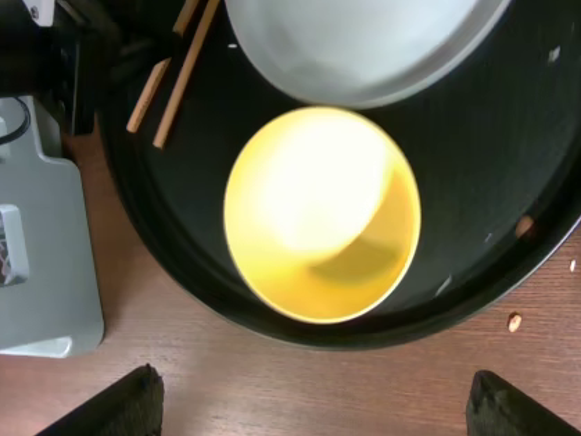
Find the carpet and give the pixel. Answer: No carpet in this image.
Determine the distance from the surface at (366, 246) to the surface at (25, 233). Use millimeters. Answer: 278
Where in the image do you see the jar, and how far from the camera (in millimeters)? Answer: Not found.
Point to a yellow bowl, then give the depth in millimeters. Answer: (319, 214), 284 millimetres
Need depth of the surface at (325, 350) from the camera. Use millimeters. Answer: 297
